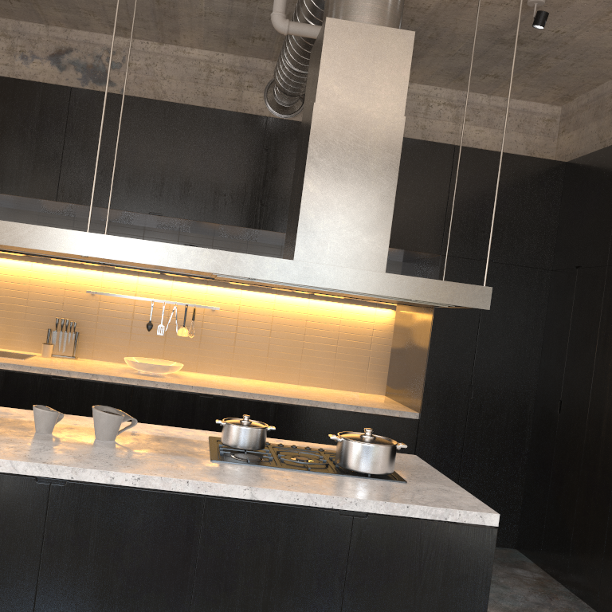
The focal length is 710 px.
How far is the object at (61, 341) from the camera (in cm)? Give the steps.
Edge pixels: (61, 318), (61, 358)
Physical size ≈ 34.3 cm
Size in pixels = 358 - 318 = 40 px
Distance = focal length · physical size / size in pixels = 710 · 34.3 / 40 = 608.8 cm
